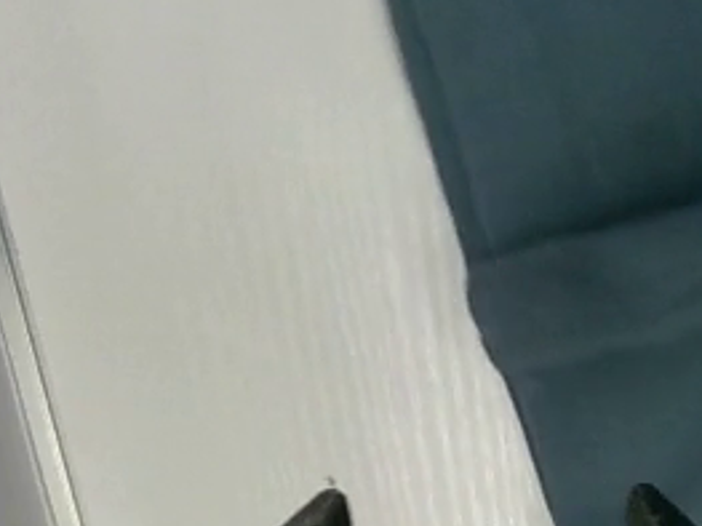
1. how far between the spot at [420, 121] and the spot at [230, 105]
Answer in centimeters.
4.7 cm
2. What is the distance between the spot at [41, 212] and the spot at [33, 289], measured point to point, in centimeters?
2.1 cm
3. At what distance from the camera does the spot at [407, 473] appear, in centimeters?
24.8 cm
